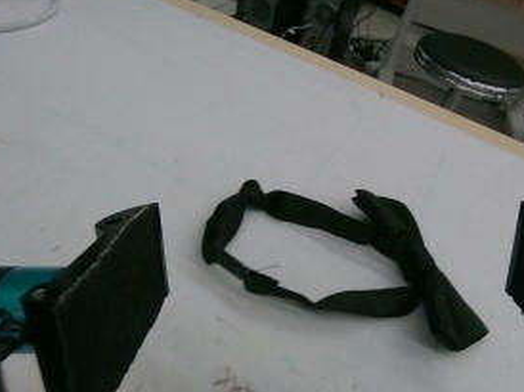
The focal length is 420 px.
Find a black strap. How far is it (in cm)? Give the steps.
Position in the image: (389, 232)
Opposite edges: (213, 214), (448, 281)
Span in pixels = √((448 - 213)² + (281 - 214)²) = 244 px
Physical span ≈ 12.4 cm
Depth = focal length · physical span / span in pixels = 420 · 12.4 / 244 = 21.3 cm
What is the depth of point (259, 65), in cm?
36.7
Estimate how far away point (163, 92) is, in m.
0.307
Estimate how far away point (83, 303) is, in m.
0.066
